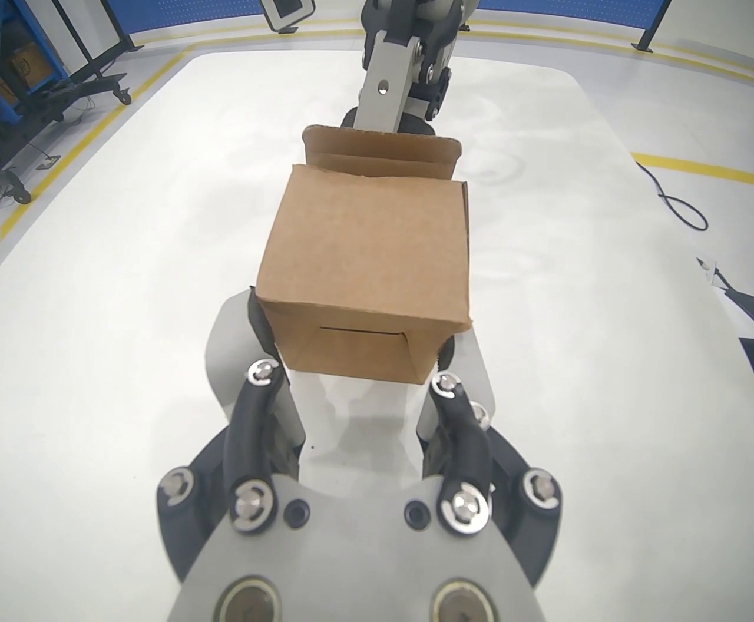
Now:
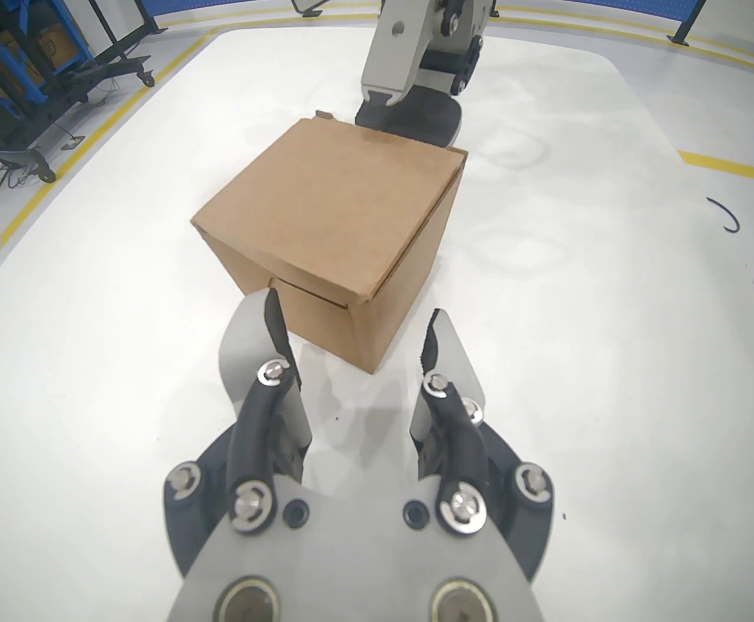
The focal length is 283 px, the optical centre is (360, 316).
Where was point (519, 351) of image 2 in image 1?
[503, 361]
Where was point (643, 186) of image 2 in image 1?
[610, 196]
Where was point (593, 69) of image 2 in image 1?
[560, 85]
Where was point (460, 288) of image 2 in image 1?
hidden
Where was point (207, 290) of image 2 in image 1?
[197, 314]
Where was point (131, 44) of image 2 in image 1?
[107, 62]
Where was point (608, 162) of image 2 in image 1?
[576, 175]
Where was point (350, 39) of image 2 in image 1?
[328, 61]
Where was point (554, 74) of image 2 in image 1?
[522, 91]
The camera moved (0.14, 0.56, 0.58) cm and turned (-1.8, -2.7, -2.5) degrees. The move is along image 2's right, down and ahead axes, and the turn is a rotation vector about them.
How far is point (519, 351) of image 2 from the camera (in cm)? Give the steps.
Same point in image 1: (503, 361)
Lens distortion: small
Corrected for the turn = (503, 361) rotated by (1.8, 2.7, 2.5) degrees = (517, 360)
Disparity in y = 360 - 351 = 9 px, too small to triangulate
Depth ≈ 16.0 cm
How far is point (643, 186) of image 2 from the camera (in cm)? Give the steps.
Same point in image 1: (610, 196)
Lens distortion: too large to triangulate
Depth ≈ 22.8 cm
